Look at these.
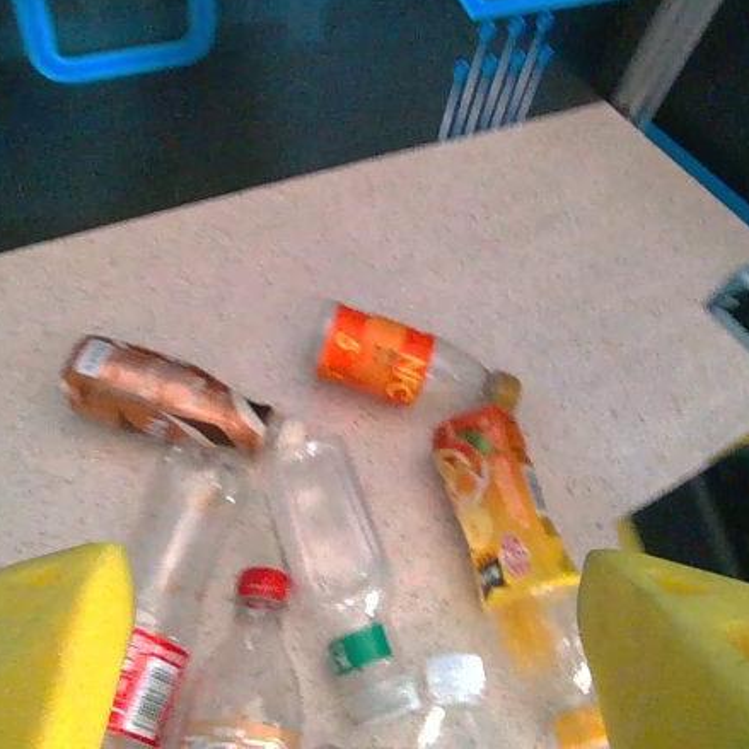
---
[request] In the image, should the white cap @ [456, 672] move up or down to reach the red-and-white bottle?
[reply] up
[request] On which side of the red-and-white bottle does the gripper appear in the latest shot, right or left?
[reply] right
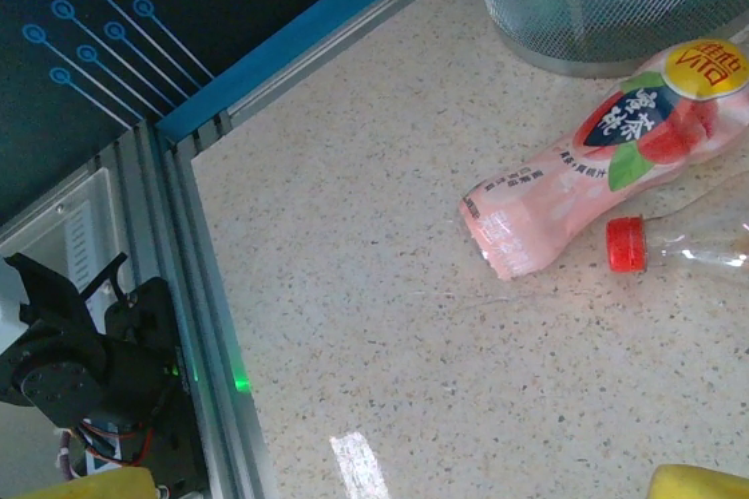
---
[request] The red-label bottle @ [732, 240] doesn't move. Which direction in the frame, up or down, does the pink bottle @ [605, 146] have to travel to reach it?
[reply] down
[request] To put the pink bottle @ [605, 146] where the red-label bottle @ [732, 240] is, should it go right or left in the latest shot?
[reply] right
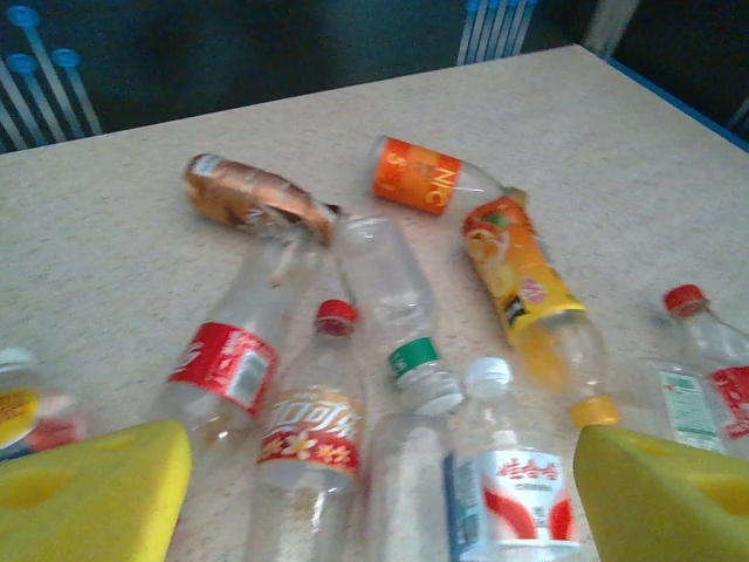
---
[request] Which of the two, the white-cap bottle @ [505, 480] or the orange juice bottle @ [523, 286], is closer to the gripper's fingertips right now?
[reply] the white-cap bottle
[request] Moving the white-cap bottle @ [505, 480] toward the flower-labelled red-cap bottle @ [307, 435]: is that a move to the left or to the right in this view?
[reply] left
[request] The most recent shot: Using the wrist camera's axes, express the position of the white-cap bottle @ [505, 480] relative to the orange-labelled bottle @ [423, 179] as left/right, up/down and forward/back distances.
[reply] right by 2.7 centimetres, down by 20.7 centimetres and back by 17.6 centimetres
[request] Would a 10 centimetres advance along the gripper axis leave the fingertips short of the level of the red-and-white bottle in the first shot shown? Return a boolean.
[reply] true
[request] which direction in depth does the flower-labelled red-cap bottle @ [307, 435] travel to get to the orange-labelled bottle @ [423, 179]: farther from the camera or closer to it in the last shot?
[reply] farther
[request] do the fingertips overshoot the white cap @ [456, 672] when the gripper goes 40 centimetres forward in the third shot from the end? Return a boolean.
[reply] true
